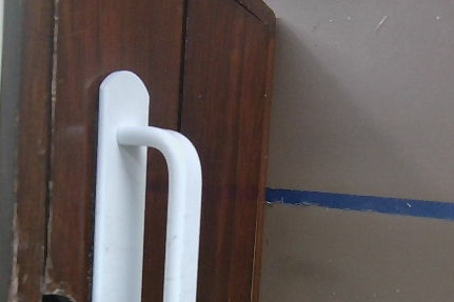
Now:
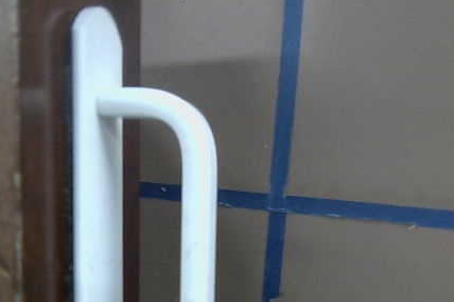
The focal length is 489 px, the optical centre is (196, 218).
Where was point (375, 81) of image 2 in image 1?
out of view
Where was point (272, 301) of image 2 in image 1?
out of view
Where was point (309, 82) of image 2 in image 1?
out of view
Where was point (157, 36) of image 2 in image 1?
[408, 55]
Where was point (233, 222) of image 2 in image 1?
out of view
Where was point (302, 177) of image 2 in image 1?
out of view
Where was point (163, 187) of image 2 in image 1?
[410, 203]
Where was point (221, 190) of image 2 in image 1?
out of view
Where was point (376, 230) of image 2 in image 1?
out of view
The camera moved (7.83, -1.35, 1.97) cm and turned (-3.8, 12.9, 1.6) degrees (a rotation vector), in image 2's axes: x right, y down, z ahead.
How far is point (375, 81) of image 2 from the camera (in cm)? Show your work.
Same point in image 1: out of view, so can't triangulate
Estimated depth ≈ 25.0 cm
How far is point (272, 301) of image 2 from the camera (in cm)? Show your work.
Same point in image 1: out of view, so can't triangulate
Estimated depth ≈ 27.9 cm
